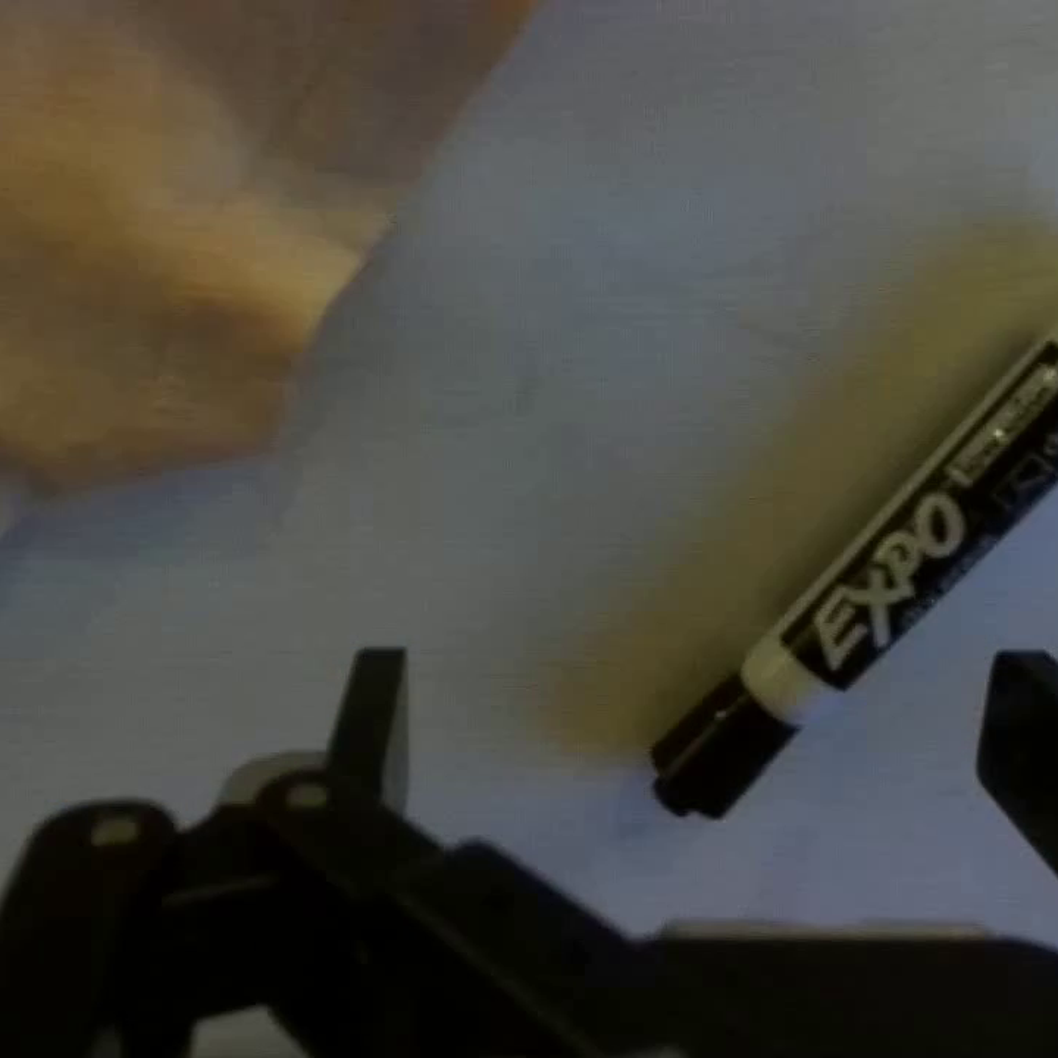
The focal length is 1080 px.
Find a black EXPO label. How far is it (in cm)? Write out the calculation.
Position in the image: (1049, 416)
Opposite edges: (915, 482), (987, 552)
Size in pixels = sqrt((987 - 915)^2 + (552 - 482)^2) = 100 px
Real size: about 1.6 cm
Depth = focal length * real size / size in pixels = 1080 * 1.6 / 100 = 17.3 cm
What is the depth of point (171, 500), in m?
0.191
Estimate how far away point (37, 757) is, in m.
0.213
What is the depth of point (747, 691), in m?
0.193
